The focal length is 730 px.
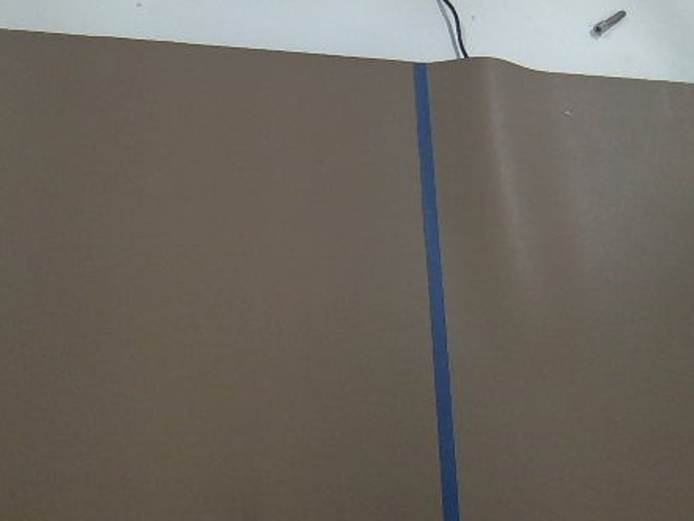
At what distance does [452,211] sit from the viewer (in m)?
0.53

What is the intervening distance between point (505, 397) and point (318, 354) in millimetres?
124

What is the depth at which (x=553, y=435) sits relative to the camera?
47.1 centimetres

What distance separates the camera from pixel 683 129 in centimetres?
59.0

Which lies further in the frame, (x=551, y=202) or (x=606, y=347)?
(x=551, y=202)

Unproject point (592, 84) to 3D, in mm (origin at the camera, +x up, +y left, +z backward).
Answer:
(138, -192, -593)

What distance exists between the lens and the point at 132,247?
47.3 cm

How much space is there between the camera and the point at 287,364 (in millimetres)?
459

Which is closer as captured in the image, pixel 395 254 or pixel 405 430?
pixel 405 430

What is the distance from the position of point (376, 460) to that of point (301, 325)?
97 mm

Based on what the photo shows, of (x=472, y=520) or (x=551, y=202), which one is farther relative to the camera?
(x=551, y=202)

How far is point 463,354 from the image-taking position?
482 millimetres

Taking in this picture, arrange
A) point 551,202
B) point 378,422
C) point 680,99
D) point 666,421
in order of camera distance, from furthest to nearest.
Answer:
point 680,99
point 551,202
point 666,421
point 378,422

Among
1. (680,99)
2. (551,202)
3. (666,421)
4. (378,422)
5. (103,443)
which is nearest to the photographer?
(103,443)

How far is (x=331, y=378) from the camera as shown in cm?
46.0

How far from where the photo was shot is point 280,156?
0.52m

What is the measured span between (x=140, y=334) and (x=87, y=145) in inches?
5.62

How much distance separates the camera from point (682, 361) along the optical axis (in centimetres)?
50.8

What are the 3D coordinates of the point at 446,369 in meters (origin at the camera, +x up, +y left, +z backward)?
(-0.070, -0.064, -0.476)

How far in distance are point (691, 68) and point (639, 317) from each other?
371mm

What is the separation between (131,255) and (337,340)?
0.14 m

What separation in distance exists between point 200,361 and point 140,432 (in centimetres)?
5.6

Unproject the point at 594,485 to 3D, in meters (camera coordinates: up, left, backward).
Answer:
(-0.140, -0.153, -0.462)
